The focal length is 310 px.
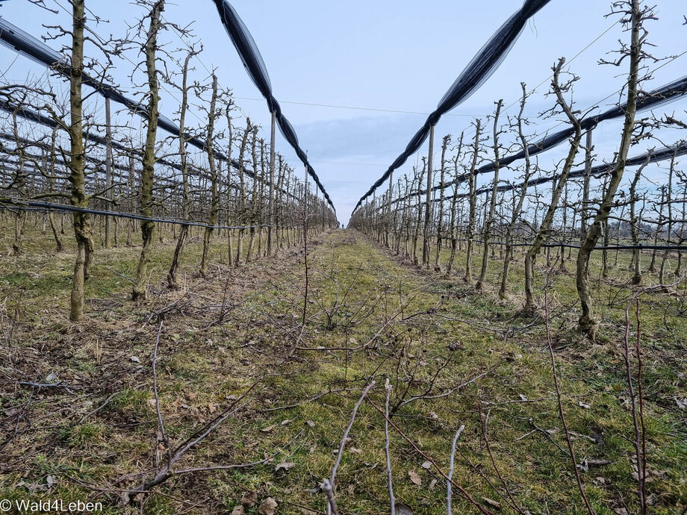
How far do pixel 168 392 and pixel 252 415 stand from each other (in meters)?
0.98

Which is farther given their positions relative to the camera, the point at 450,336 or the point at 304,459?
the point at 450,336

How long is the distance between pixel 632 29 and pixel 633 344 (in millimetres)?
4909

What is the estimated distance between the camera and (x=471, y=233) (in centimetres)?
1045

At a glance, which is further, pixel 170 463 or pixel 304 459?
pixel 304 459

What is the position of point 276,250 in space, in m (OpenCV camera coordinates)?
(-3.48, -0.37, 16.39)

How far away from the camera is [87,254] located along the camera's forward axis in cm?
480

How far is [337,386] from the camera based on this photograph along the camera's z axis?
3.82 m

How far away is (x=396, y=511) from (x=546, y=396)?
8.33 feet

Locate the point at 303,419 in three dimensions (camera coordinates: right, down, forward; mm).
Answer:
(-402, 1626, 3168)

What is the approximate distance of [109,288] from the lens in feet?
24.4

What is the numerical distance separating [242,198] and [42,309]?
25.6 feet

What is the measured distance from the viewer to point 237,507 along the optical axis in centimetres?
216

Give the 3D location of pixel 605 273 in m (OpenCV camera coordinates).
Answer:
(9.58, 0.59, 11.53)

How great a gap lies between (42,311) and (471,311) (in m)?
8.27

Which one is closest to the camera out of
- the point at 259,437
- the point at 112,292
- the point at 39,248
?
the point at 259,437

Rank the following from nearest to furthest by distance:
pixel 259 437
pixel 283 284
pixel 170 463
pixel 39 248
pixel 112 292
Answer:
1. pixel 170 463
2. pixel 259 437
3. pixel 112 292
4. pixel 283 284
5. pixel 39 248

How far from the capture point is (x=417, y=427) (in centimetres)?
317

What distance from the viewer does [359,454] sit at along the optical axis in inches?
107

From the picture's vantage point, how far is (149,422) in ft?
9.45

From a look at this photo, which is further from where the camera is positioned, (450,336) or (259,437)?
(450,336)

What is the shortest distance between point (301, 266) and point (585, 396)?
10.6 meters

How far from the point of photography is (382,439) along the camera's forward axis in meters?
2.90
